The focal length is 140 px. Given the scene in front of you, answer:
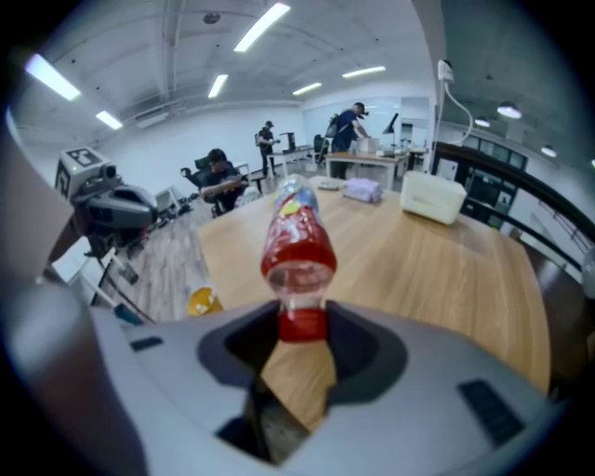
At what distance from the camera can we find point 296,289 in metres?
0.104

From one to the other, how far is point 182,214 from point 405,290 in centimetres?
438.0

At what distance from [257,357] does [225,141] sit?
18.205 feet

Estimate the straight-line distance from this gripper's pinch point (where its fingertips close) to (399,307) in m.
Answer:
0.221

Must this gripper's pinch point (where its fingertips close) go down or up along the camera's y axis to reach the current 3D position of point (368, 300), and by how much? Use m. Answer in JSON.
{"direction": "down", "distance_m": 0.072}

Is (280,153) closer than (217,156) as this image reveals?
No

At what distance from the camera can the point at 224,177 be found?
132.1 cm

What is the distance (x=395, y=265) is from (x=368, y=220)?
0.605ft

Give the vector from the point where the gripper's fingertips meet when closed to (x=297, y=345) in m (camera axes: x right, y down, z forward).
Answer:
(0.002, 0.123, 0.076)

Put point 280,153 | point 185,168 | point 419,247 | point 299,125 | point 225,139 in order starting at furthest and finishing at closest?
point 299,125 → point 225,139 → point 280,153 → point 185,168 → point 419,247

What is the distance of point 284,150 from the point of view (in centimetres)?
326.2

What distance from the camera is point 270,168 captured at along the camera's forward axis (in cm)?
395.9

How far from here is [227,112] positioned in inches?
138.17

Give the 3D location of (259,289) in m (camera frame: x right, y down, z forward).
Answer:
(-0.087, 0.120, 0.275)

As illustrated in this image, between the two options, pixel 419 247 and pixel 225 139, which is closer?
pixel 419 247

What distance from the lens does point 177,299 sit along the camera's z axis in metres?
1.042

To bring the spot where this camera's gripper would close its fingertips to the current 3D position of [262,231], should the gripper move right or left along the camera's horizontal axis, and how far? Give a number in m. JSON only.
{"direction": "left", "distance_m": 0.118}

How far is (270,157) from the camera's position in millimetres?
3746

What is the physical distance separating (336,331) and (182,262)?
2.139 metres

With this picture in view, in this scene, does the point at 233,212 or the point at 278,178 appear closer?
the point at 233,212

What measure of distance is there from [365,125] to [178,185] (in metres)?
6.463

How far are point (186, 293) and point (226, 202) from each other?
101.3 cm

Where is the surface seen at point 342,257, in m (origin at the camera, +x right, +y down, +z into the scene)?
(0.097, 0.060, 0.317)

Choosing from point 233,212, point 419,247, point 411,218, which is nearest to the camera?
point 419,247

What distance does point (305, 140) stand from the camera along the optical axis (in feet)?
18.370

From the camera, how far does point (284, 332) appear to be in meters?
0.090

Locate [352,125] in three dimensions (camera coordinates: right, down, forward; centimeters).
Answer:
(78.6, -163.8, 174.8)
